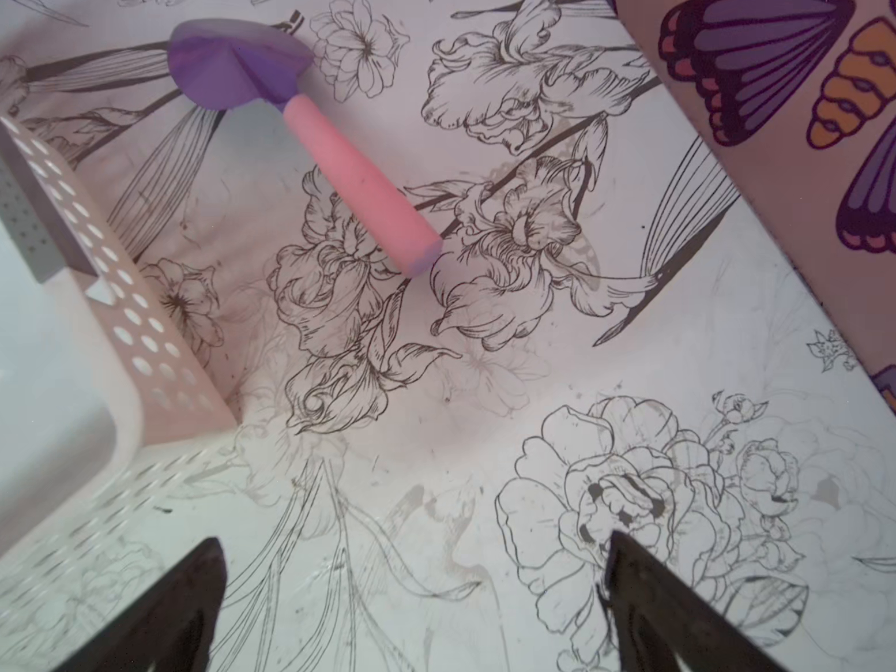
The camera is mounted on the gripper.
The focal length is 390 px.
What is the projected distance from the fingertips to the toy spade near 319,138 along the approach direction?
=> 14.8 cm
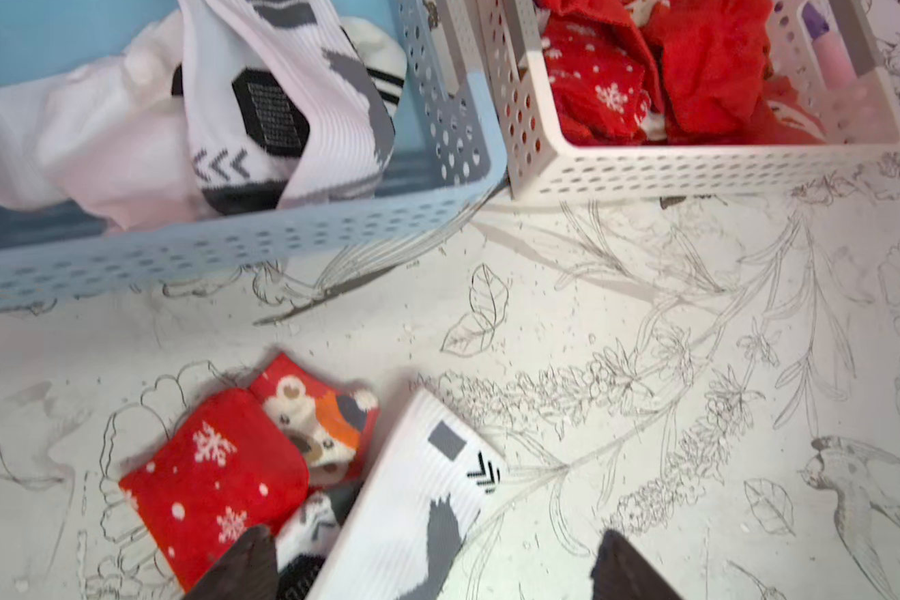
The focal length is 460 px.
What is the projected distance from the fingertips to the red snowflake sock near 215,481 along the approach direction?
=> 10.8 cm
